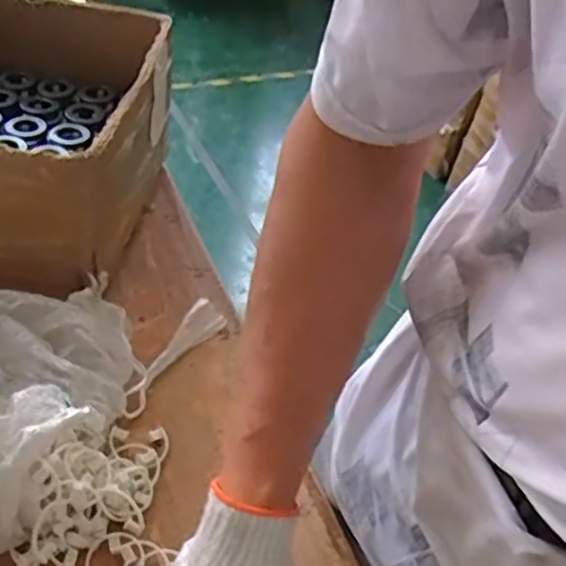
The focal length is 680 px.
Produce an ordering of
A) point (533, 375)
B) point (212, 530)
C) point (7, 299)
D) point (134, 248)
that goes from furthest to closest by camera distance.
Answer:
point (134, 248), point (7, 299), point (212, 530), point (533, 375)

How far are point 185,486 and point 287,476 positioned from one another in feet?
0.639

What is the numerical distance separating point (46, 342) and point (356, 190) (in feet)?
0.957

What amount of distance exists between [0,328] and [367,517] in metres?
0.326

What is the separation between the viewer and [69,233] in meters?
0.599

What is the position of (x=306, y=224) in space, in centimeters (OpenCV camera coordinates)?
(1.1, -3.0, 37.3)

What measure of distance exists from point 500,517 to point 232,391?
0.307 metres

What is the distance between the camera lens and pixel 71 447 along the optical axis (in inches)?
18.71

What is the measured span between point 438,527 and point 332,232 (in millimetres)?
184

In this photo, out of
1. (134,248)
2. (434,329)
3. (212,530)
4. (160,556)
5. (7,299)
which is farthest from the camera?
(134,248)

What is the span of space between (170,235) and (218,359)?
0.197 m

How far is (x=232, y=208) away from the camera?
2.233 m

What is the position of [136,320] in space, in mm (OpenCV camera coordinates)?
(-147, 38, 661)

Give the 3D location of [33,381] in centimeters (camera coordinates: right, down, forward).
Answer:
(-20.3, 8.0, 52.5)

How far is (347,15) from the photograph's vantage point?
1.120ft

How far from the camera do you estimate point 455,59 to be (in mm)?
312

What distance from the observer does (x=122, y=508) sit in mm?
485

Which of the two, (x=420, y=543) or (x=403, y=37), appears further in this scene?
(x=420, y=543)

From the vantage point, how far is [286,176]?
37.9 cm

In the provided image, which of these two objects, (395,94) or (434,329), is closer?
(395,94)

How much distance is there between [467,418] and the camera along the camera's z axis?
35.2cm

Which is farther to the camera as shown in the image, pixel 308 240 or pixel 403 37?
pixel 308 240

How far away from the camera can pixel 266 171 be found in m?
2.400
